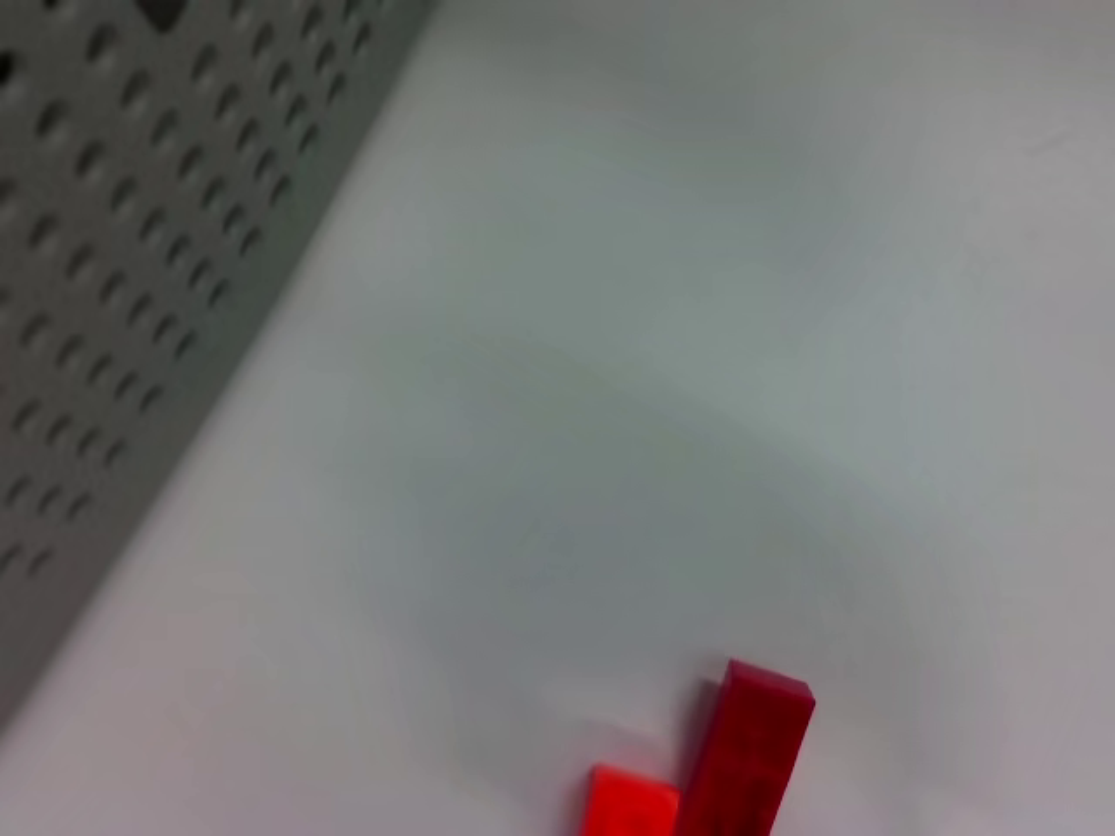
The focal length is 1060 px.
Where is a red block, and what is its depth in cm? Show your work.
Position in the image: (763, 709)
Opposite edges: (703, 746), (789, 774)
Size in pixels = √((789 − 703)² + (774 − 746)²) = 90 px
Actual size ≈ 1.6 cm
Distance = focal length × actual size ÷ size in pixels = 1060 × 1.6 ÷ 90 = 18.8 cm
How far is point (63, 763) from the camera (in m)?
0.199
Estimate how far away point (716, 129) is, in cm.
22.3
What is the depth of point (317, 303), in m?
0.215
